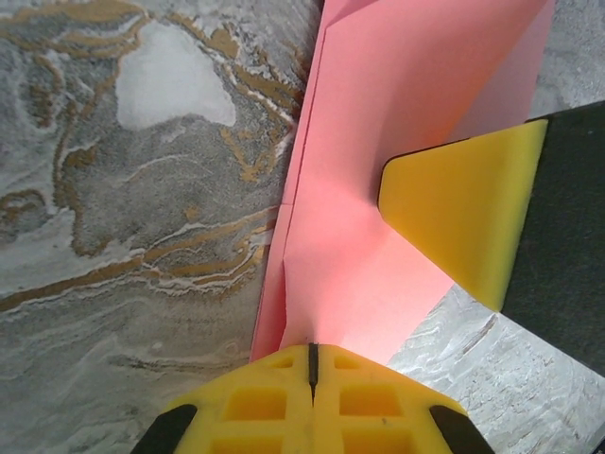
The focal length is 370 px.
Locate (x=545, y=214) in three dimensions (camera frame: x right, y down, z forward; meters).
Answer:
(0.042, -0.002, 0.064)

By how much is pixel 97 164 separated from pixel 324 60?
0.05m

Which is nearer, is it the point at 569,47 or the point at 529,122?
the point at 529,122

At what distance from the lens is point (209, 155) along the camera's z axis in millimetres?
73

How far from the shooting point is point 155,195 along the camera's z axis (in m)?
0.07

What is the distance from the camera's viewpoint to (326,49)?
80 millimetres

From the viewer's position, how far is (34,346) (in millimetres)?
64

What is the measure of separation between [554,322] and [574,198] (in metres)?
0.02

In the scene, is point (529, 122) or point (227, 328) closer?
point (529, 122)

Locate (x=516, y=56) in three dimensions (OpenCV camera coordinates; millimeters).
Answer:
(69, -57, 121)

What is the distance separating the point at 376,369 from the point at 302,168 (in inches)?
1.81

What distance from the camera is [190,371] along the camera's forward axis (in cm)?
8.2

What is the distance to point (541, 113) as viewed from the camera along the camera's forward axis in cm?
14.0

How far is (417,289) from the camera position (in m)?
0.12

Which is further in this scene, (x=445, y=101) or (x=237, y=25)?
(x=445, y=101)

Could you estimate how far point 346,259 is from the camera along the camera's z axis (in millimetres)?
98

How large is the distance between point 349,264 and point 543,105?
0.342 ft

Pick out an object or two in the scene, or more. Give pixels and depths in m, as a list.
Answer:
- grey marbled tabletop [142, 284]: 0.072 m
